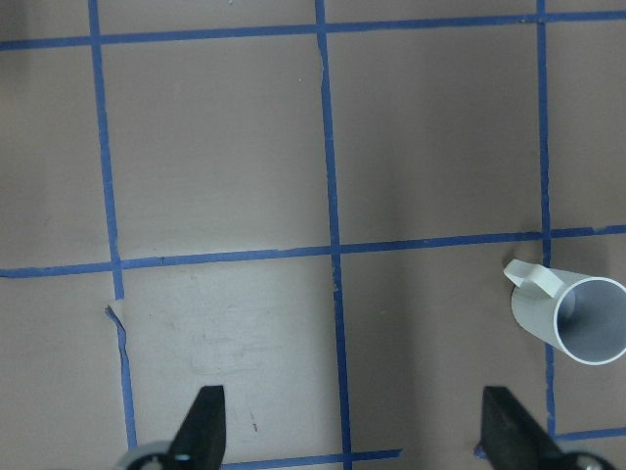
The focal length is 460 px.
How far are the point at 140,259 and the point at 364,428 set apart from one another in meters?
0.322

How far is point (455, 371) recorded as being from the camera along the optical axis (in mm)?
537

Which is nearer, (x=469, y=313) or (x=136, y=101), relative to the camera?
(x=136, y=101)

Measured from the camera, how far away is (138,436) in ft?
1.741

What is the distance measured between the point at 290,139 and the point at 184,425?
394 mm

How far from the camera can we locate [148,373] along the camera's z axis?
1.709 ft

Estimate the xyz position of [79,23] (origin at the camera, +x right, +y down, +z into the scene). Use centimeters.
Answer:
(-24.5, -21.4, 46.2)

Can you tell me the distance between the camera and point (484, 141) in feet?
1.638

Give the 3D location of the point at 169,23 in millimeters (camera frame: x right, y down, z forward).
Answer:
(-154, -217, 466)

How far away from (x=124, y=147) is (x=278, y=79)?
6.96 inches

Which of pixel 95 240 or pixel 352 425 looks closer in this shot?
pixel 95 240

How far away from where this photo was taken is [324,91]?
48.4 centimetres

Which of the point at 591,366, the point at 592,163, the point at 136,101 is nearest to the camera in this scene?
the point at 136,101

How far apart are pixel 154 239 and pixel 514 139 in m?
0.409

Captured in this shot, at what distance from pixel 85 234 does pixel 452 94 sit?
0.422 meters

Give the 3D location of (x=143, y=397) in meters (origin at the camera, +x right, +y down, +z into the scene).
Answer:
(-0.204, 0.186, 0.525)

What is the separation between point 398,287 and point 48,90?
426mm

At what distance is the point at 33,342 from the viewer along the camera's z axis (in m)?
0.511

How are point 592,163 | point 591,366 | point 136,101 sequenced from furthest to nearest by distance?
point 591,366 > point 592,163 > point 136,101

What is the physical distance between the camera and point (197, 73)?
47.5 cm

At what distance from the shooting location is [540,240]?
0.520 meters

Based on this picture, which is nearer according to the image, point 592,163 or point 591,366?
point 592,163

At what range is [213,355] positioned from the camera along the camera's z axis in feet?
1.710
